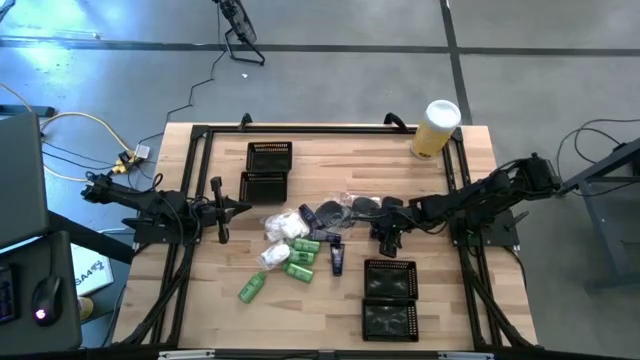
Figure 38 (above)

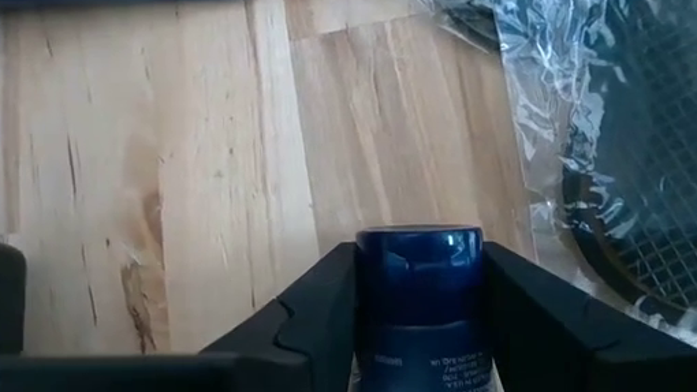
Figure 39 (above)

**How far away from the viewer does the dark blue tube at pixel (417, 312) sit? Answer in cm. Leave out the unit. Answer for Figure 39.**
8.6

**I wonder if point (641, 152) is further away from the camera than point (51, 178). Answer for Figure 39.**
no

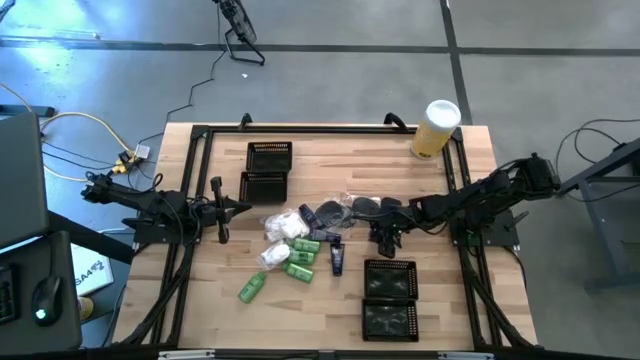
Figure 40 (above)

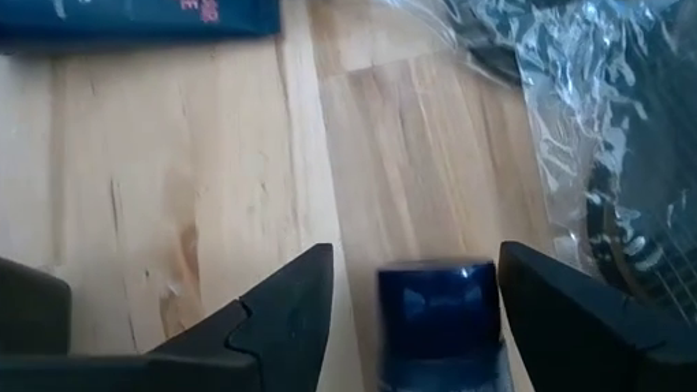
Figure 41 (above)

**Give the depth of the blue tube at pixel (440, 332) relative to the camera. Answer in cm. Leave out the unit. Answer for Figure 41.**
9.0

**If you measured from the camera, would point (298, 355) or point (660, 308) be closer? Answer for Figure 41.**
point (298, 355)

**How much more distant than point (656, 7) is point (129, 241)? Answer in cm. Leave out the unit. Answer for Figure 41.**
3.4

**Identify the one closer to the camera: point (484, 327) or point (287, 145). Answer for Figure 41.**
point (484, 327)

